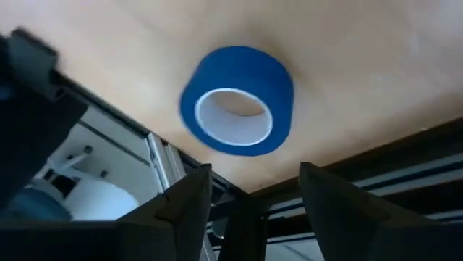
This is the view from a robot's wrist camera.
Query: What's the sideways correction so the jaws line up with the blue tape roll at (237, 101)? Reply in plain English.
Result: 0.7 centimeters left, roughly.
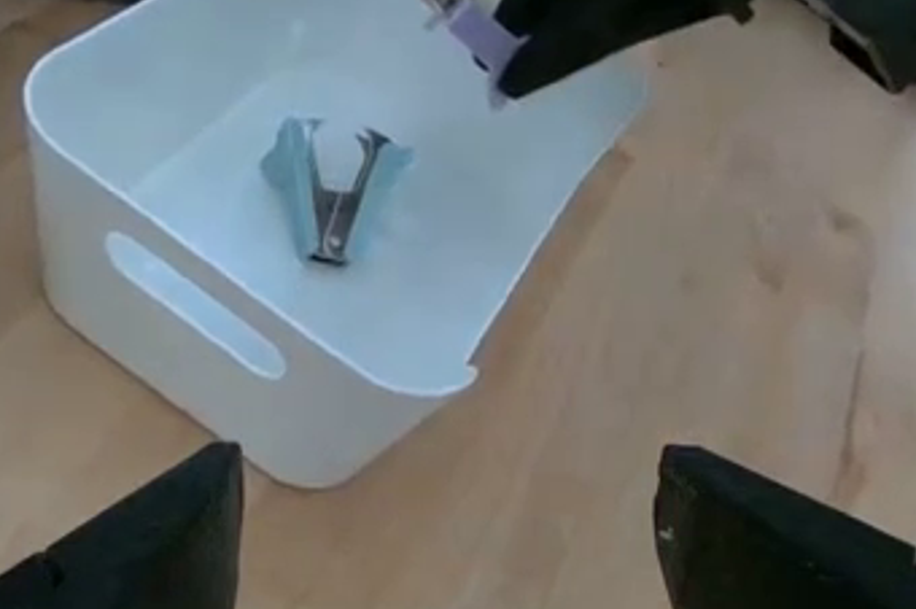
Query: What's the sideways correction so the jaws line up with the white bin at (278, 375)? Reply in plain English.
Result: 3.2 centimeters left, roughly.
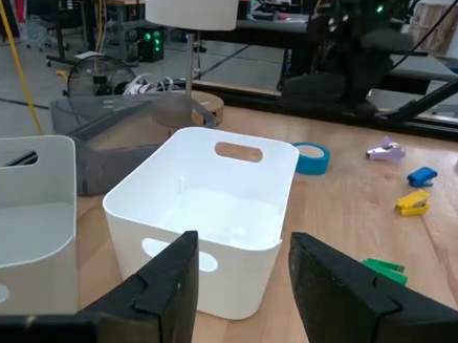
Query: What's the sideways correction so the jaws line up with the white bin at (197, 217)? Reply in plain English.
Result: 2.5 centimeters left, roughly.
